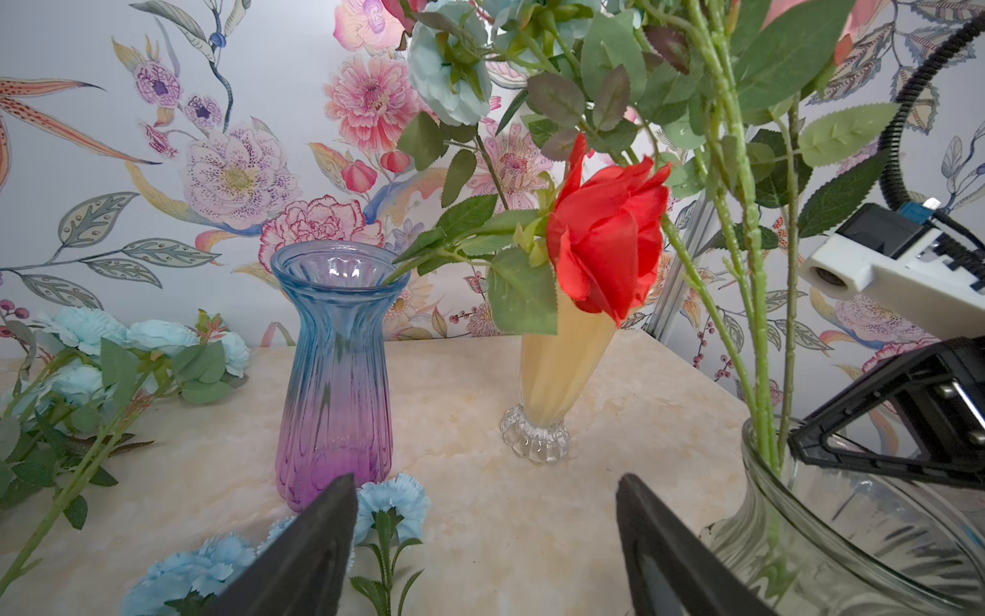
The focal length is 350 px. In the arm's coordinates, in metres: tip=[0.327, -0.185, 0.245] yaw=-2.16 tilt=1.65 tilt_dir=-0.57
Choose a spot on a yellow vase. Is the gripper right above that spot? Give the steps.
Yellow vase: pixel (559, 360)
Going straight down, the gripper lands: below the image
Offset right in the image ~ 0.093 m
Offset up in the image ~ 0.244 m
Image right, in the arm's axes = (cos(yaw), sin(yaw)) = (cos(-2.16), sin(-2.16)) = (-0.556, -0.831)
Image up, in the arm's axes = (-sin(yaw), cos(yaw)) = (0.831, -0.556)
Move = offset right * image right + offset up * image up = 0.093 * (-0.556, -0.831) + 0.244 * (0.831, -0.556) = (0.151, -0.213) m
New position = tip + move = (0.327, -0.185) + (0.151, -0.213) = (0.478, -0.398) m
Distance to move = sqrt(0.151**2 + (-0.213)**2) = 0.261 m
Lined up (within 0.02 m)? 0.261 >= 0.02, so no
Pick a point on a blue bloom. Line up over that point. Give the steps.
Blue bloom: pixel (80, 326)
Going straight down, the gripper lands: below the image
Offset right in the image ~ -0.367 m
Offset up in the image ~ 0.223 m
Image right, in the arm's axes = (cos(yaw), sin(yaw)) = (cos(-2.16), sin(-2.16)) = (-0.556, -0.831)
Image up, in the arm's axes = (-sin(yaw), cos(yaw)) = (0.831, -0.556)
Move = offset right * image right + offset up * image up = -0.367 * (-0.556, -0.831) + 0.223 * (0.831, -0.556) = (0.389, 0.181) m
New position = tip + move = (0.327, -0.185) + (0.389, 0.181) = (0.716, -0.004) m
Distance to move = sqrt(0.389**2 + 0.181**2) = 0.429 m
Already lined up (within 0.02 m)? 0.429 >= 0.02, so no
